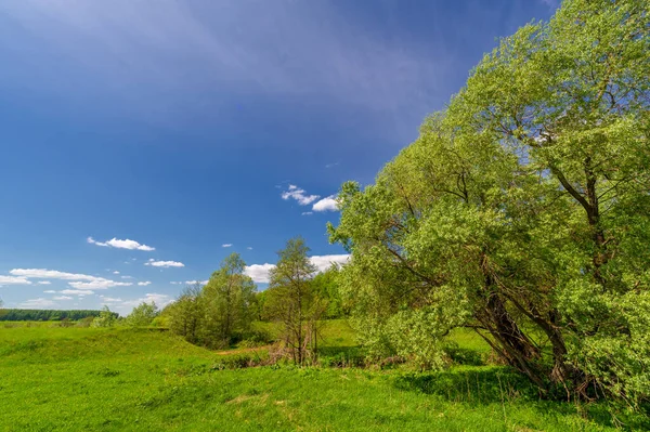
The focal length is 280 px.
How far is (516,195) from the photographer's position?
1257 centimetres

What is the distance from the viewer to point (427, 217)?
581 inches

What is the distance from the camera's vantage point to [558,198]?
541 inches

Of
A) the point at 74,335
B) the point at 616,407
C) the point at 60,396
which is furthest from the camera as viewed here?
the point at 74,335

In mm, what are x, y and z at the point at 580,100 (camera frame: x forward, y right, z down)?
(11812, 10787, -4901)

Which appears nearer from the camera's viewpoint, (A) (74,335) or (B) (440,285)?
(B) (440,285)

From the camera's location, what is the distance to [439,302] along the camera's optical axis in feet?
43.0

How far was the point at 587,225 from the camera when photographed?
1332 centimetres

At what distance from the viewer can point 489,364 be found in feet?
80.6

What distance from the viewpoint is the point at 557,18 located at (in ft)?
43.1

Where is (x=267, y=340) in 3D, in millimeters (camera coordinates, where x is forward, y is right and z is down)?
(48375, -10036, 21572)

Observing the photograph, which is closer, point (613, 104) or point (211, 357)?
point (613, 104)

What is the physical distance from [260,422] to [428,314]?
30.9 ft

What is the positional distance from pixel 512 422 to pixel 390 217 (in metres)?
10.4

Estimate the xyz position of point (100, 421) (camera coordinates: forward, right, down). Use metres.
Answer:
(13.84, -11.14, 10.20)

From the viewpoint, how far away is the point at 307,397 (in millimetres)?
16422

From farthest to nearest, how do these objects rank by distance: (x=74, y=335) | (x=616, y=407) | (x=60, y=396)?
(x=74, y=335)
(x=60, y=396)
(x=616, y=407)

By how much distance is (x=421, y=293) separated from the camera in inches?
639

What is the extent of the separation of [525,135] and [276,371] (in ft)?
79.4

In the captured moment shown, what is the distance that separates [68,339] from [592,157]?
50.8 m

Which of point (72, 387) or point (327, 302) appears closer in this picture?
point (72, 387)

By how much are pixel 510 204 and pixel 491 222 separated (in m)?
2.60

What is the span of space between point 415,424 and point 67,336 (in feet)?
144
